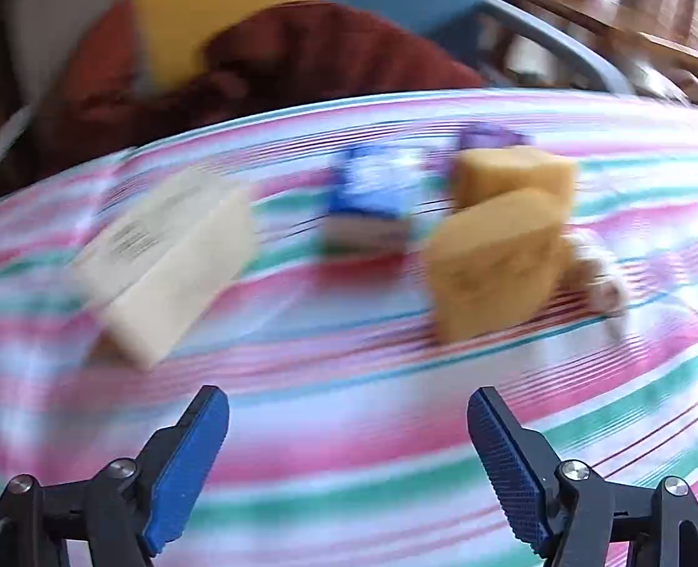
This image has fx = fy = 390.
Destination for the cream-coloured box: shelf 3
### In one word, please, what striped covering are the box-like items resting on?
Cloth

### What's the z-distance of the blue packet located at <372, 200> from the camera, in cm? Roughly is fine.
Approx. 20 cm

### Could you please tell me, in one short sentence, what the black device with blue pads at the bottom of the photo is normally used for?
It is normally used for gripping and picking up objects.

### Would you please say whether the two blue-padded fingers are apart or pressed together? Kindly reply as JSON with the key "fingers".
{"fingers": "apart"}

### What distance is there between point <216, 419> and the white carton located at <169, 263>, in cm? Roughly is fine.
Approx. 8 cm

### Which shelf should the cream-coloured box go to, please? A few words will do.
Shelf 3

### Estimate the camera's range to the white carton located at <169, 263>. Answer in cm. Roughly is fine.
Approx. 16 cm

